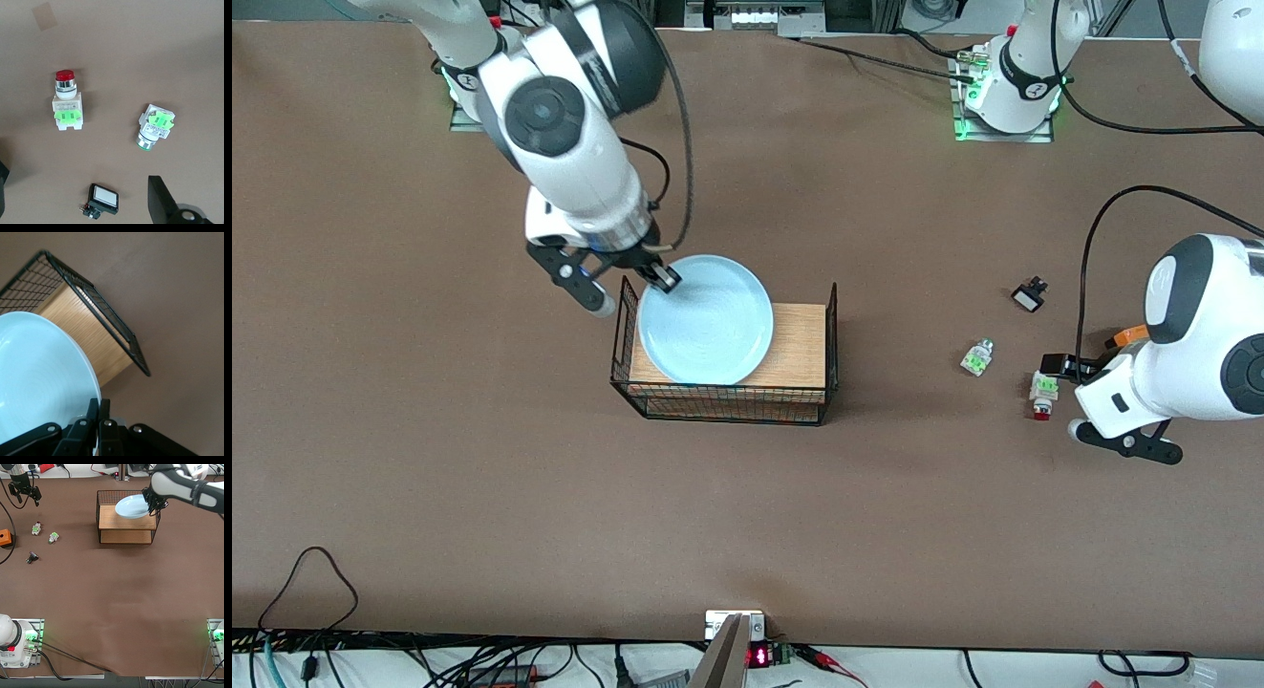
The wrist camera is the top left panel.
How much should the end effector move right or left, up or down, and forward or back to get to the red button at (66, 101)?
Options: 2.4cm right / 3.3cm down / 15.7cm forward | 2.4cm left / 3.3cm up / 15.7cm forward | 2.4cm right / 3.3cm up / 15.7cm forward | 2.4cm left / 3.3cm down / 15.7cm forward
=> 2.4cm left / 3.3cm up / 15.7cm forward
